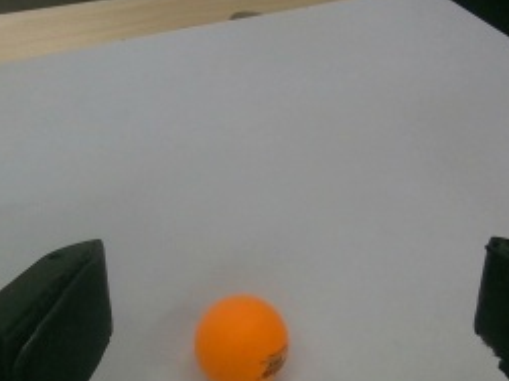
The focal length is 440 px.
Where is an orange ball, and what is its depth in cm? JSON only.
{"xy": [242, 331], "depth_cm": 17.4}
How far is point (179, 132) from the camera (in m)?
0.291
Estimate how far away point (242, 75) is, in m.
0.344
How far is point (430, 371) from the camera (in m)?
0.219
